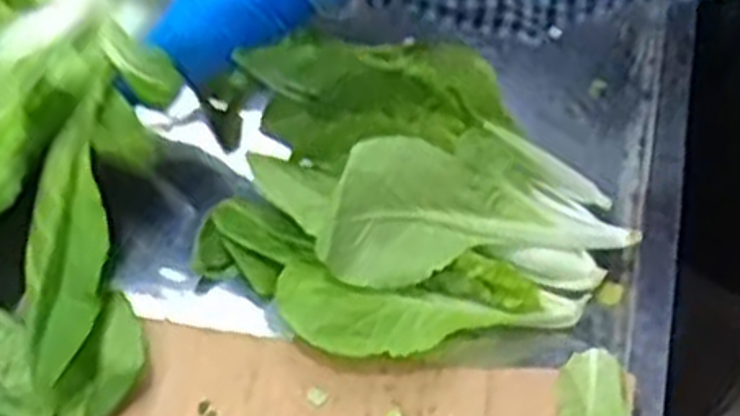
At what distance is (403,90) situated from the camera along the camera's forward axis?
1.777 ft

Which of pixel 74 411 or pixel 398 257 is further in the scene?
pixel 398 257

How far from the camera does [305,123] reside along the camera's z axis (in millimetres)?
573

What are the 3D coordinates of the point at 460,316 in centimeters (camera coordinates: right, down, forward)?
(4.2, 5.0, 52.8)

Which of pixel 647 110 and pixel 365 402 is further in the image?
pixel 647 110

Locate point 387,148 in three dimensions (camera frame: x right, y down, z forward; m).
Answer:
(0.008, -0.027, 0.514)

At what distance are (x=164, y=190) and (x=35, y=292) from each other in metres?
0.117

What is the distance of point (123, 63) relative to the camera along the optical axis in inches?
20.59

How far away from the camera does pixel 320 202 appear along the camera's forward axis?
1.706 feet

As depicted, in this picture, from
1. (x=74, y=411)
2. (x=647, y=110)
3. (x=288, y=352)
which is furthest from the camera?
(x=647, y=110)

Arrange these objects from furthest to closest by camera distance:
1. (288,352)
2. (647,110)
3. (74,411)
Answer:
(647,110)
(288,352)
(74,411)

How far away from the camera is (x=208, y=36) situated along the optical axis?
0.530m

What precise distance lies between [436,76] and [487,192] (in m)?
0.061

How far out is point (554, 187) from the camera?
58.0 centimetres

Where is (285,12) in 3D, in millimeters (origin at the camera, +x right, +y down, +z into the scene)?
(-39, -89, 523)

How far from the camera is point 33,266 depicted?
500 millimetres

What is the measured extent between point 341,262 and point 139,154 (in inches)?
4.31

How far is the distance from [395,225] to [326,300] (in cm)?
4.9

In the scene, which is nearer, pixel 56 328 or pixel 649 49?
pixel 56 328

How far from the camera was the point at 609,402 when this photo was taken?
490 mm

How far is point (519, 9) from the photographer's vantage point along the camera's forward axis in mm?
516

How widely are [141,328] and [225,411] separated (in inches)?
2.12

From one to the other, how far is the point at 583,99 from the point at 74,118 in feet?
0.956
